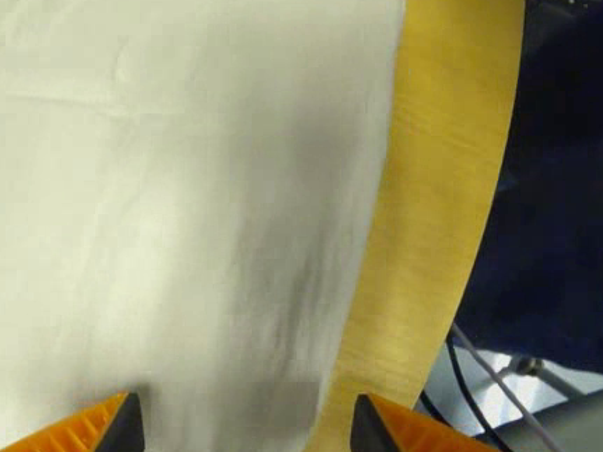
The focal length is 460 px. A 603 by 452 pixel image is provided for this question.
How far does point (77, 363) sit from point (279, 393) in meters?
0.075

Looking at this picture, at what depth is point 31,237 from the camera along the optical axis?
15.2 cm

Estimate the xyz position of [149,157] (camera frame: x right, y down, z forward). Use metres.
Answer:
(-0.058, -0.030, 0.161)

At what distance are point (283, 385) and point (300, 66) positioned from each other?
0.139 meters

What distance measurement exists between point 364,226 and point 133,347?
96mm

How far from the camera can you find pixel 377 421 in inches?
4.80

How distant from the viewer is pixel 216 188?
159mm

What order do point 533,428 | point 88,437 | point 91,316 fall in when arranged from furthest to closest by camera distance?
point 533,428, point 91,316, point 88,437

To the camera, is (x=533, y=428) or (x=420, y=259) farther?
(x=533, y=428)

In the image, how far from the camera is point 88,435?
0.106 m

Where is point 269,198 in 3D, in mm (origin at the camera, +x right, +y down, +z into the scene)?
(-11, -11, 160)

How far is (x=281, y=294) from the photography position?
6.03 inches

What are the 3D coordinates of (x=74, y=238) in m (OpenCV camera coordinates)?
(-0.085, 0.006, 0.153)

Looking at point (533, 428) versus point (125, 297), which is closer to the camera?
point (125, 297)

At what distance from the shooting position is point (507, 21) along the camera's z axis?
0.591 feet

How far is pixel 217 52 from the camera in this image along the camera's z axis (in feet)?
0.566

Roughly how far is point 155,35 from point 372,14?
98mm

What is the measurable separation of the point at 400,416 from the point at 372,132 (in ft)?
0.375

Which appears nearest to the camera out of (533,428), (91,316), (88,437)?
(88,437)

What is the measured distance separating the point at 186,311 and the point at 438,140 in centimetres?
11.9

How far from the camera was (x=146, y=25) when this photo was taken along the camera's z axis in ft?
0.578

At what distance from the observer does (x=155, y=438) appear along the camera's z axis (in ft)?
0.458

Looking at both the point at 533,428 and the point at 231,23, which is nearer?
the point at 231,23
